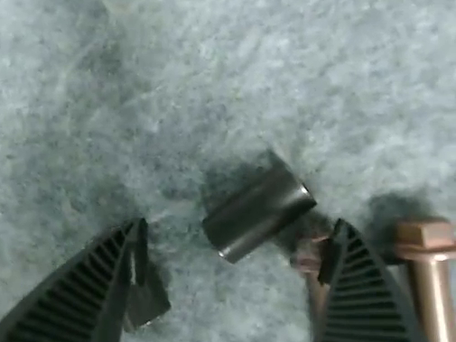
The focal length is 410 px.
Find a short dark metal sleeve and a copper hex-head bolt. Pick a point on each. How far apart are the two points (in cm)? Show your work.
Short dark metal sleeve: at (274, 200), depth ≈ 12.2 cm
Copper hex-head bolt: at (424, 243), depth ≈ 11.1 cm
Gap across the image ≈ 4.0 cm
Depth gap = 12.2 - 11.1 = 1.1 cm
Distance = √(gap across the image² + depth gap²) = √(4.0² + 1.1²) = 4.1 cm
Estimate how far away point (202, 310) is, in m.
0.139
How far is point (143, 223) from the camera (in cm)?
12.7
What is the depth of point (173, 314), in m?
0.142
